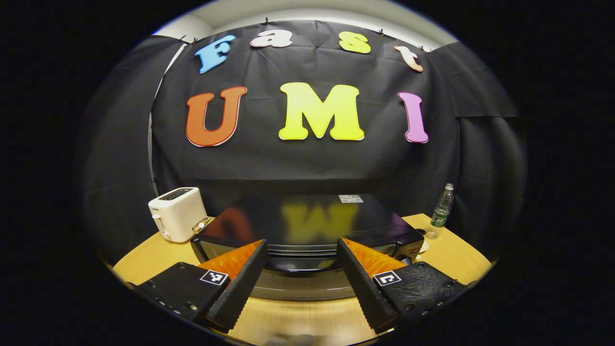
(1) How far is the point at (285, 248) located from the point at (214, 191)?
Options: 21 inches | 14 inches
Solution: 21 inches
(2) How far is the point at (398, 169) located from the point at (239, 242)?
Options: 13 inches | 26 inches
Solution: 26 inches
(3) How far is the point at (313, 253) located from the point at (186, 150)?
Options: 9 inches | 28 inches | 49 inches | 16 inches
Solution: 28 inches
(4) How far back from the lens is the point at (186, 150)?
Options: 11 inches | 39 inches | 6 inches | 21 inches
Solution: 21 inches
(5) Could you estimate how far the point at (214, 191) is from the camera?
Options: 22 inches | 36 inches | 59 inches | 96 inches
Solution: 22 inches
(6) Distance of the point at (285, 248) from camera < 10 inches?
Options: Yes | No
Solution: Yes
